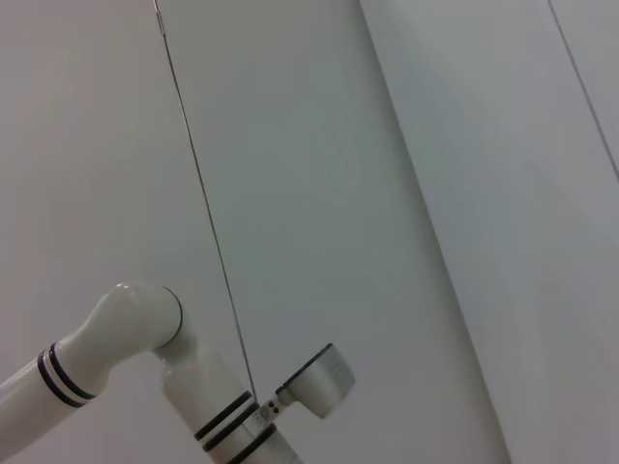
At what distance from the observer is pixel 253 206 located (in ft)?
3.45

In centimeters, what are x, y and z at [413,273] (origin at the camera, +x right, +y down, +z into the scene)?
(17.9, 7.1, 107.7)

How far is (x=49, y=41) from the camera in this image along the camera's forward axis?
1.02m

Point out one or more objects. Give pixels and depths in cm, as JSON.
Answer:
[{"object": "pale tiled wall", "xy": [338, 164], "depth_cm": 109.9}]

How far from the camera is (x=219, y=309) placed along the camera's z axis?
1.00 m

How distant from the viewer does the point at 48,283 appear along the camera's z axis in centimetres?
93.2

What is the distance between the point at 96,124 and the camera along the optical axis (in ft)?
3.32

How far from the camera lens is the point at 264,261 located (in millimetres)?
1035

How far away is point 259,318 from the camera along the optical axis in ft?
3.32

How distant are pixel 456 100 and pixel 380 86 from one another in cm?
27.1

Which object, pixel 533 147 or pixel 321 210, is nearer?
pixel 533 147

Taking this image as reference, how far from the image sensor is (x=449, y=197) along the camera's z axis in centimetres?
97.2

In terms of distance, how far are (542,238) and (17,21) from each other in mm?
922

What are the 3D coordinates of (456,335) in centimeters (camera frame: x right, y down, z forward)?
(25.4, 18.4, 106.1)

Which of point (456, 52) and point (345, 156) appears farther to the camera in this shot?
point (345, 156)

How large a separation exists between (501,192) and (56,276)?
69.6 cm

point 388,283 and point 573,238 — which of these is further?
point 388,283

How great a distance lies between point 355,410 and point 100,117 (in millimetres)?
669
